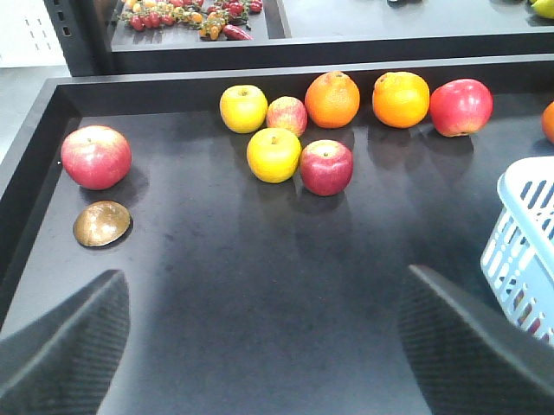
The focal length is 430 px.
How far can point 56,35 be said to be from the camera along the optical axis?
68.7 centimetres

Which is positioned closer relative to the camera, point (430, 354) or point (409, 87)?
point (430, 354)

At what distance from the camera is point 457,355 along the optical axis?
0.09 metres

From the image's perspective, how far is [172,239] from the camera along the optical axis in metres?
0.57

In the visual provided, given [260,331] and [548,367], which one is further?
[260,331]

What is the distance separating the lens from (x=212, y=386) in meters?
0.44

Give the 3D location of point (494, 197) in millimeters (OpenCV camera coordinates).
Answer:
(330, 14, 627)

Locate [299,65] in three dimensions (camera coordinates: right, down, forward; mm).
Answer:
(64, -242, 848)

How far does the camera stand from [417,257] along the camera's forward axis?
1.814 feet

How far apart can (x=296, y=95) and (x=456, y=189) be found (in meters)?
0.32

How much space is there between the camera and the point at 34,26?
1335 millimetres

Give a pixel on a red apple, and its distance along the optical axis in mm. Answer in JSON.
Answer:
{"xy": [94, 156], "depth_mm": 585}

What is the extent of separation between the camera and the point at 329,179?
0.59 m

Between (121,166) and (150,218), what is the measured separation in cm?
8.7

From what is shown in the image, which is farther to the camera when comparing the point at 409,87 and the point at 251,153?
the point at 409,87

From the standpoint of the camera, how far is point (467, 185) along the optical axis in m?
0.65

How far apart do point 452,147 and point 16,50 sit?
134.1cm

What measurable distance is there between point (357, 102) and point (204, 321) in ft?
1.41
